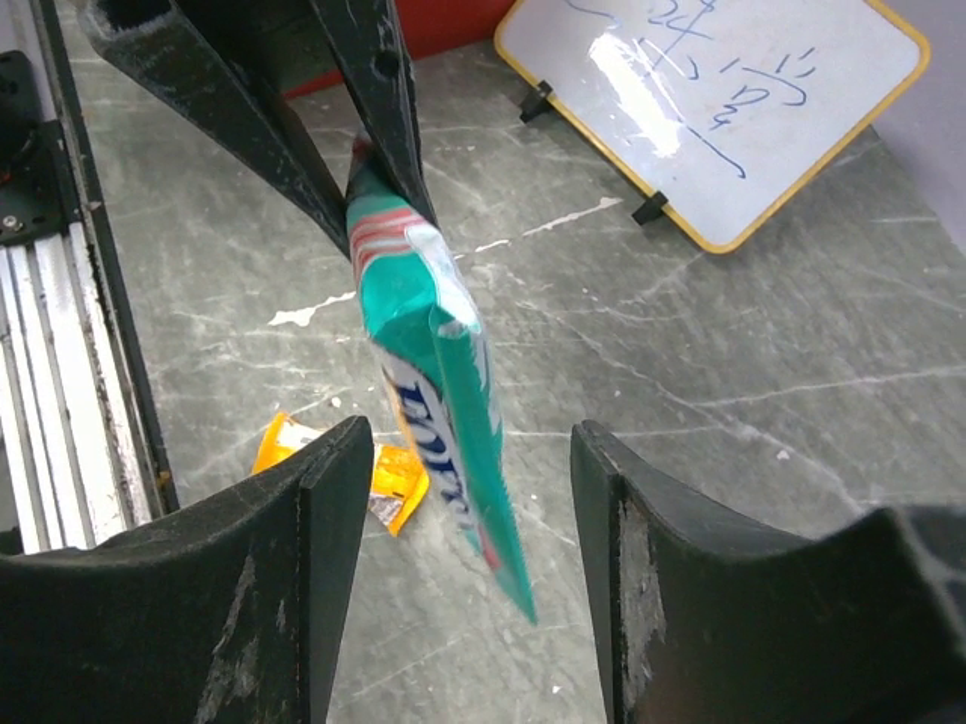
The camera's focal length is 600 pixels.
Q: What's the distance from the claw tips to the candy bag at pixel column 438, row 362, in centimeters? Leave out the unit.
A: 1.9
